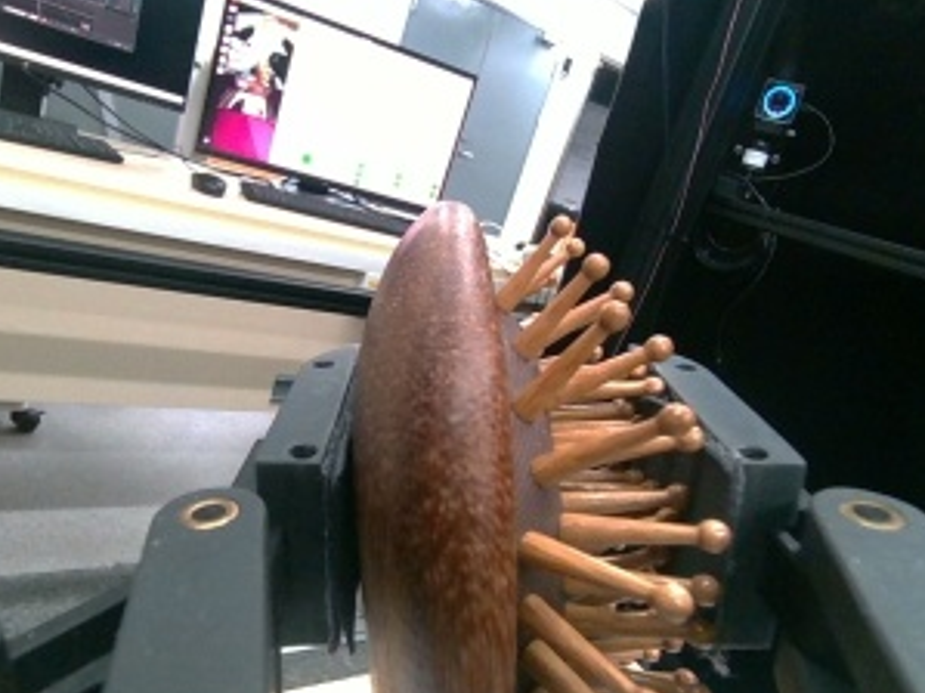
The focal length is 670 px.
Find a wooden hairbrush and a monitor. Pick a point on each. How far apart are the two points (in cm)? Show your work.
Wooden hairbrush: pixel (490, 604), depth ≈ 6.9 cm
Monitor: pixel (332, 109), depth ≈ 155.7 cm
Offset in the image plane ≈ 65.5 cm
Depth offset = 155.7 − 6.9 = 148.8 cm
Distance = √(offset in the image plane² + depth offset²) = √(65.5² + 148.8²) = 162.6 cm
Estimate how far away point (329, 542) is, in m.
0.080
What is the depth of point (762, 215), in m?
1.245
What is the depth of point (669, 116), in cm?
123.7
